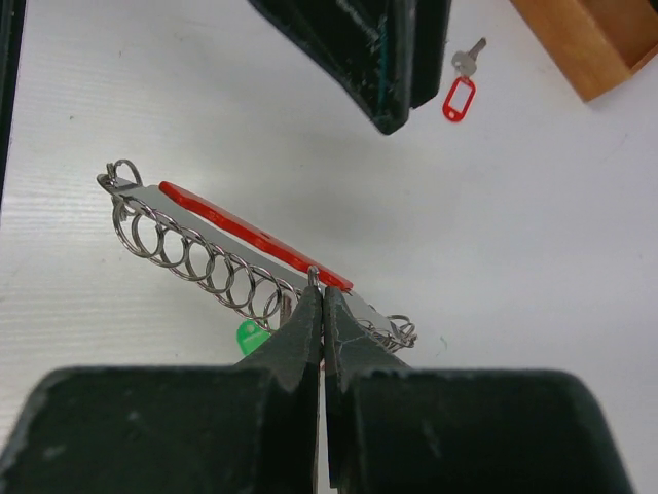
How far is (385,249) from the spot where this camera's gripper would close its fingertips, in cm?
17.5

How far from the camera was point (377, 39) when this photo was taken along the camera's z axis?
5.41 inches

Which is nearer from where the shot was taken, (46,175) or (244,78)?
(46,175)

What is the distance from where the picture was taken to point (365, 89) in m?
0.152

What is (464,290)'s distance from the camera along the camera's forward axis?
13.09 inches

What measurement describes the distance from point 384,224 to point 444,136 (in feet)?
0.341

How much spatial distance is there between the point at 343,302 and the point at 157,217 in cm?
8.8

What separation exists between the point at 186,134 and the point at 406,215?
0.179 meters

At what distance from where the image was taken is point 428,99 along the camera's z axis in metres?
0.176

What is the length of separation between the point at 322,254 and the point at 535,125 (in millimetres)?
256

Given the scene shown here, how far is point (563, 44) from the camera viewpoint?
393mm

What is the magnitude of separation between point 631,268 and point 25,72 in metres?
0.535

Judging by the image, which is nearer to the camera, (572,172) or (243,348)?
(243,348)

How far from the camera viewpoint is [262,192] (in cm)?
29.5

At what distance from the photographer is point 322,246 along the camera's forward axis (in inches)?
11.89

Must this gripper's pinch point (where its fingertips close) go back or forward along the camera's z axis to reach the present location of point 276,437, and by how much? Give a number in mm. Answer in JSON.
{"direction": "back", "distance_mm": 106}

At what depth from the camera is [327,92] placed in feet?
1.066

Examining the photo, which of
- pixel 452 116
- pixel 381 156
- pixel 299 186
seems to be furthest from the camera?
pixel 452 116

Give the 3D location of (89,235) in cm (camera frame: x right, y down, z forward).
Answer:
(-15.4, -0.8, 25.7)

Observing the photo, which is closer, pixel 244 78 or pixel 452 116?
pixel 244 78

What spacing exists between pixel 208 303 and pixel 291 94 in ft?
0.565

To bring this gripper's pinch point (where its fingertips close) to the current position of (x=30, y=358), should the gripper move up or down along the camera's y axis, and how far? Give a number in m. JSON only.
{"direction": "down", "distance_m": 0.049}

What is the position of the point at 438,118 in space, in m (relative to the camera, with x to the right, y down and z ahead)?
(0.097, -0.114, 0.354)

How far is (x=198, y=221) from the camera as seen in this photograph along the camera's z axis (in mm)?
170

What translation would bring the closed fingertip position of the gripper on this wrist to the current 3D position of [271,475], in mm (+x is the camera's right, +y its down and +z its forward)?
(-4, 6, -109)

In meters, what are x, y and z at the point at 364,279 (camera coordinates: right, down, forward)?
(0.027, 0.024, 0.307)

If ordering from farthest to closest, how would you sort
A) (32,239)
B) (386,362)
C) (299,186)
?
(299,186)
(32,239)
(386,362)
